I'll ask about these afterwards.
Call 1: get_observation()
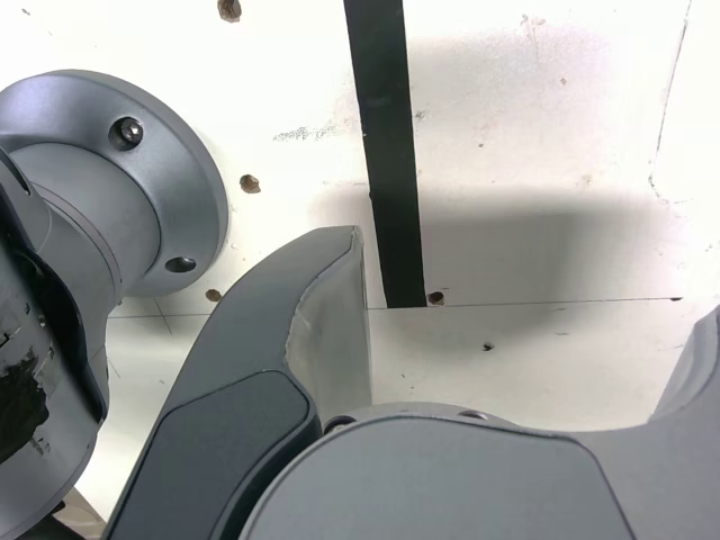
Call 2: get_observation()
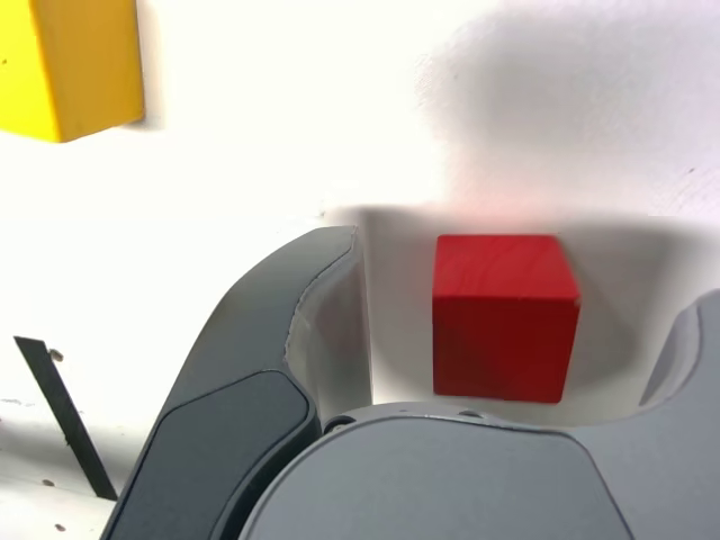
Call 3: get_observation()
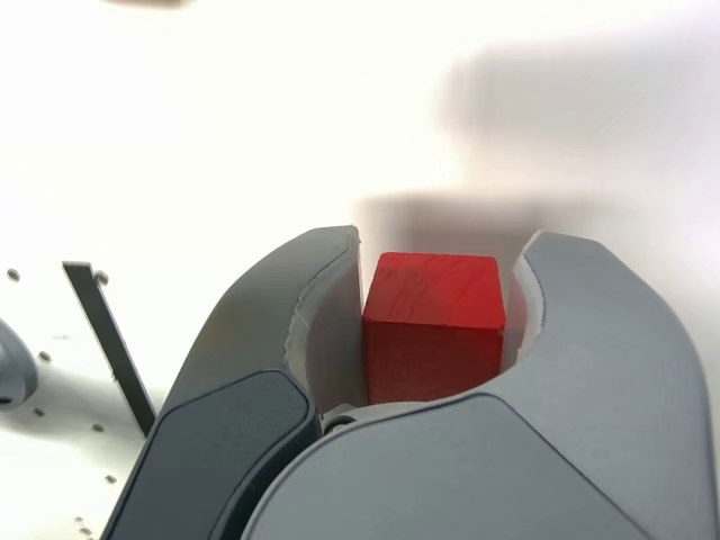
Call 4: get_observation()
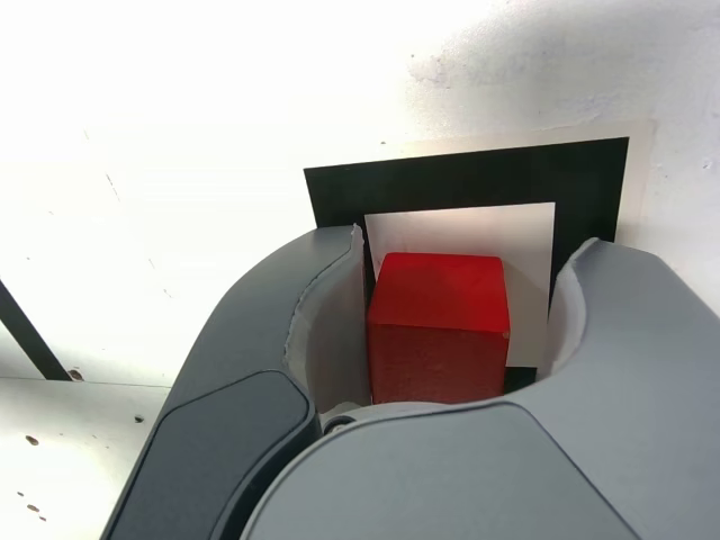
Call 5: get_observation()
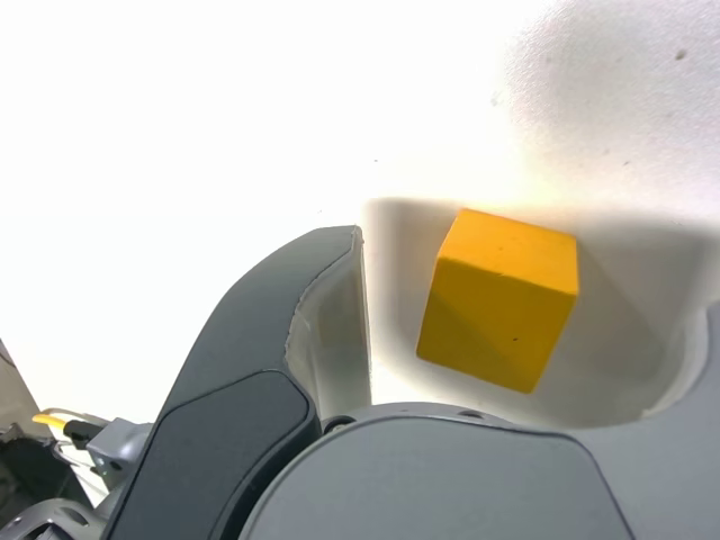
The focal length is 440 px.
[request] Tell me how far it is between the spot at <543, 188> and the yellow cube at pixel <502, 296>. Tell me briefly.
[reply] ~0.044 meters
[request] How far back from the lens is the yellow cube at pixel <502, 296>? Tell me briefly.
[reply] Around 0.127 meters.
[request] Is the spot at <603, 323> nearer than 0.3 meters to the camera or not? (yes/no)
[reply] Yes
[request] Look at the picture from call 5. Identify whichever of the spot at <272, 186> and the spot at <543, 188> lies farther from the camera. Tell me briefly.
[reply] The farther one is the spot at <272, 186>.
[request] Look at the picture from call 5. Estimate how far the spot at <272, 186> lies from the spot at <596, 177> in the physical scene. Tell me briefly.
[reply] About 0.121 meters.
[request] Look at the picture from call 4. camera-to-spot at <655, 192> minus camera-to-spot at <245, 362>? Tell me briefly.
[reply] Something like 0.048 meters.
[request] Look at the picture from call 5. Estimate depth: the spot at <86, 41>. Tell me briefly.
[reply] Approximately 0.184 meters.
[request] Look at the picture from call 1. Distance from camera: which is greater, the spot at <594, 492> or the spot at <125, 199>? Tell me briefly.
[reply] The spot at <125, 199> sits farther back.
